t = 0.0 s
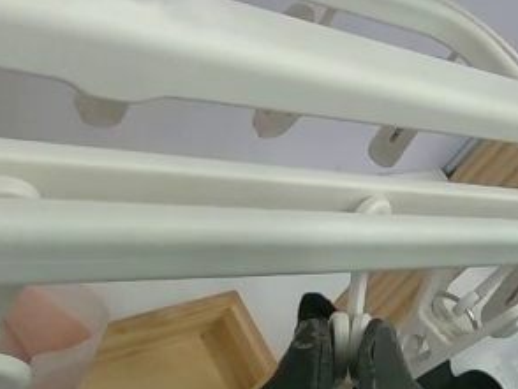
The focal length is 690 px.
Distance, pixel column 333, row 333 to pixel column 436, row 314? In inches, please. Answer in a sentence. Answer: The real-world distance between pixel column 333, row 333 and pixel column 436, row 314 is approximately 3.0 inches.
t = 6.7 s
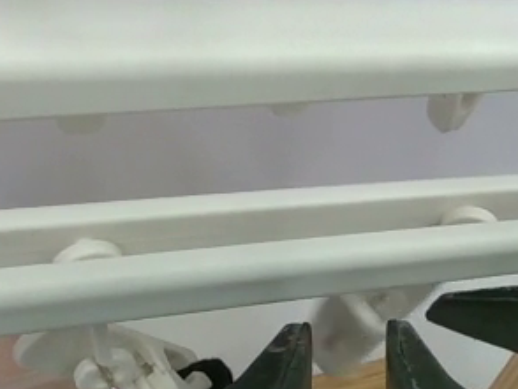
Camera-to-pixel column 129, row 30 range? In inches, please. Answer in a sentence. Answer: Pixel column 129, row 30 is at a depth of 5.7 inches.
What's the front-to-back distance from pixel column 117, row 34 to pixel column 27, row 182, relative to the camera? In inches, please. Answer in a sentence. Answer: Relative to pixel column 117, row 34, pixel column 27, row 182 is further back by 16.2 inches.
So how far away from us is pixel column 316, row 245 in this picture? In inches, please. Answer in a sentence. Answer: The range from the camera to pixel column 316, row 245 is 4.7 inches.
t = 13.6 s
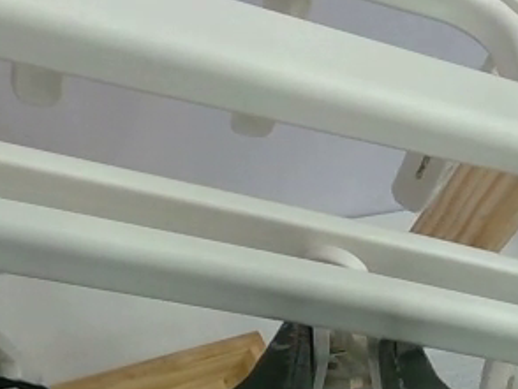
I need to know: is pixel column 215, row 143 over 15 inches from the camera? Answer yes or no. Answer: Yes.
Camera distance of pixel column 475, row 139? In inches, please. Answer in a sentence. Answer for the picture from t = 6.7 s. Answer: Along the camera's viewing axis, pixel column 475, row 139 is 25.8 inches out.
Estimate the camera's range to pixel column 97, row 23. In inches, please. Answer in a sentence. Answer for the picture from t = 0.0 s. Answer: The range from the camera to pixel column 97, row 23 is 5.1 inches.
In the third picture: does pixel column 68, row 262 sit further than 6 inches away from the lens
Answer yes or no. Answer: No.
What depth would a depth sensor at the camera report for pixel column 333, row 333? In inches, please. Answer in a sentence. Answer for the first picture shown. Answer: From the lens, pixel column 333, row 333 is about 5.2 inches away.
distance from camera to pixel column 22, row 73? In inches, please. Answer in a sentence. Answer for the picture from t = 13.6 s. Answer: From the lens, pixel column 22, row 73 is about 5.9 inches away.
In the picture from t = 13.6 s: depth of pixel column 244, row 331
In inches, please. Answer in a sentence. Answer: The camera depth at pixel column 244, row 331 is 27.0 inches.
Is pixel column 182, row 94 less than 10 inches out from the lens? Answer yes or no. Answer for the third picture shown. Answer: Yes.
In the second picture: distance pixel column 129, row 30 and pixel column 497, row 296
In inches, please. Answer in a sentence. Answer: A string stretched from pixel column 129, row 30 to pixel column 497, row 296 would measure 4.4 inches.
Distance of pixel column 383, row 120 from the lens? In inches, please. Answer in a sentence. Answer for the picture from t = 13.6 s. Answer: The camera sees pixel column 383, row 120 at a depth of 5.8 inches.
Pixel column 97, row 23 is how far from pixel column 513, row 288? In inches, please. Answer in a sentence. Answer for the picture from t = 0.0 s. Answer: As the crow flies, pixel column 513, row 288 to pixel column 97, row 23 is 5.0 inches.
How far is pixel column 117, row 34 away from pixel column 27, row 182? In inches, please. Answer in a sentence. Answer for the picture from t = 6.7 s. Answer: The distance of pixel column 117, row 34 from pixel column 27, row 182 is about 17.2 inches.
